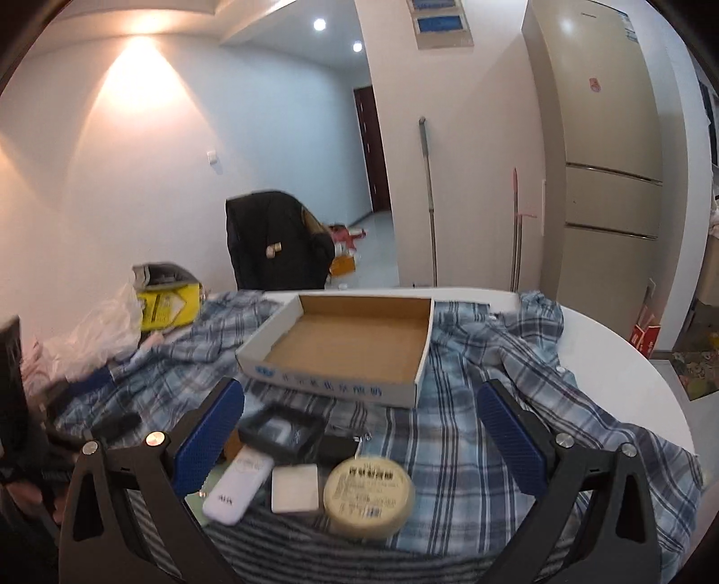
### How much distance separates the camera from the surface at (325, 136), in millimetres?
about 3050 mm

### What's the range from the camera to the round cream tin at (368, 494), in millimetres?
about 171 mm

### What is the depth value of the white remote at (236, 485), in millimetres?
about 191 mm

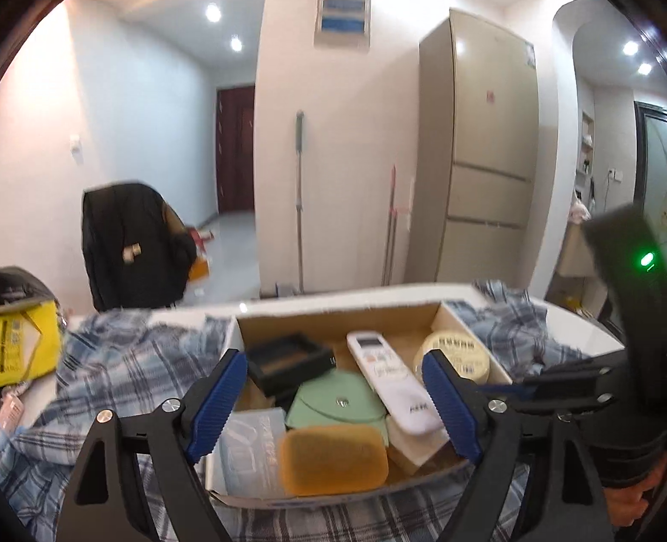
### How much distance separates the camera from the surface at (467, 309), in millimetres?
about 348 mm

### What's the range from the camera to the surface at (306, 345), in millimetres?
about 239 mm

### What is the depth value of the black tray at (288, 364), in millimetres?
about 199 mm

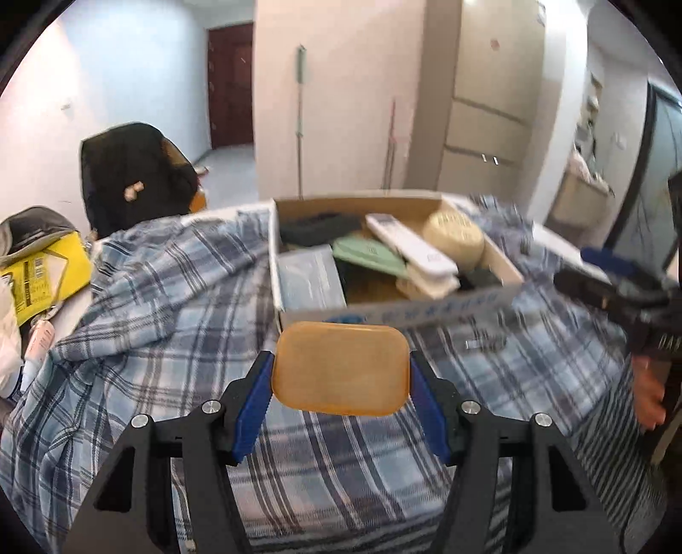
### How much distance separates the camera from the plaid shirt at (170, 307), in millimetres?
about 212 mm

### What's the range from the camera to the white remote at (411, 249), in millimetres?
about 251 mm

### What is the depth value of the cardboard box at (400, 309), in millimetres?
about 196 mm

